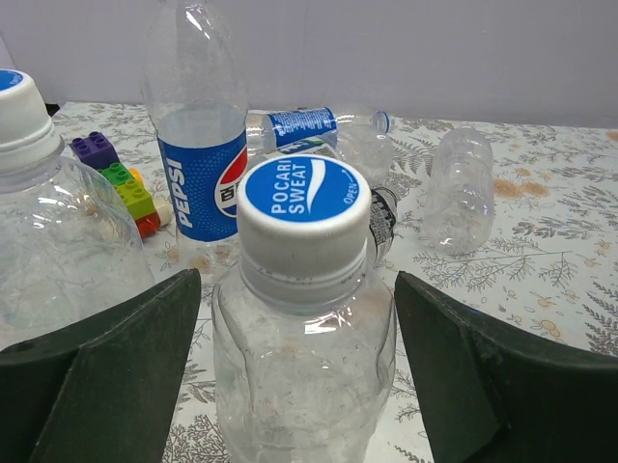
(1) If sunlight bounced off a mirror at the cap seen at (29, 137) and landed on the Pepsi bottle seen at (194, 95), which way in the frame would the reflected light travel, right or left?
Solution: Right
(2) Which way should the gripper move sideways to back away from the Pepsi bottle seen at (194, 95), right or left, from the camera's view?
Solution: Right
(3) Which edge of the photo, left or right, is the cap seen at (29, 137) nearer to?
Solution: Left
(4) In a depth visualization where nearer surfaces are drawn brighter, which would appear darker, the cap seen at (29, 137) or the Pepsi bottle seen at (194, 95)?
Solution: The Pepsi bottle
